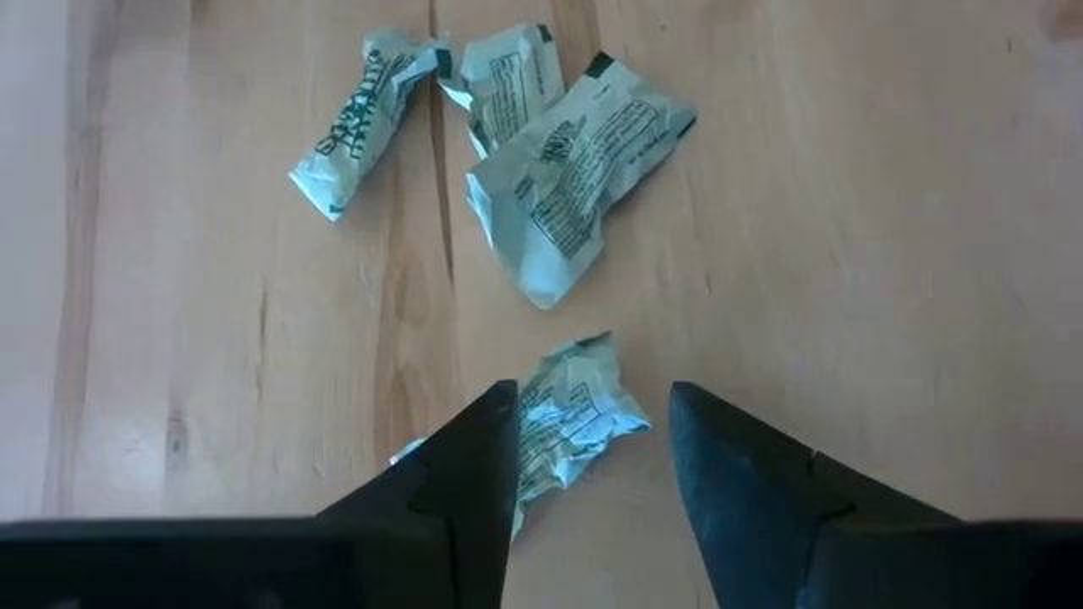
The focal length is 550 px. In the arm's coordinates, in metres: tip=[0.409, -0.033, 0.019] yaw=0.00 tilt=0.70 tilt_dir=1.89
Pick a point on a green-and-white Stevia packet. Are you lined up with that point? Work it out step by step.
Green-and-white Stevia packet: at (547, 185)
Spot straight below the gripper: (599, 406)
Offset right in the picture ≈ -0.008 m
Offset up in the picture ≈ 0.047 m
Picture right, in the arm's axes = (cos(yaw), sin(yaw)) = (cos(0.00), sin(0.00)) = (1.000, 0.000)
Picture up, in the arm's axes = (-sin(yaw), cos(yaw)) = (0.000, 1.000)
Move = offset right · picture right + offset up · picture up = -0.008 · (1.000, 0.000) + 0.047 · (0.000, 1.000) = (-0.008, 0.047) m
New position = tip + move = (0.409, -0.033) + (-0.008, 0.047) = (0.401, 0.014) m
Distance to move = √((-0.008)² + 0.047²) = 0.048 m
Lined up (within 0.02 m)? 0.048 ≥ 0.02, so no
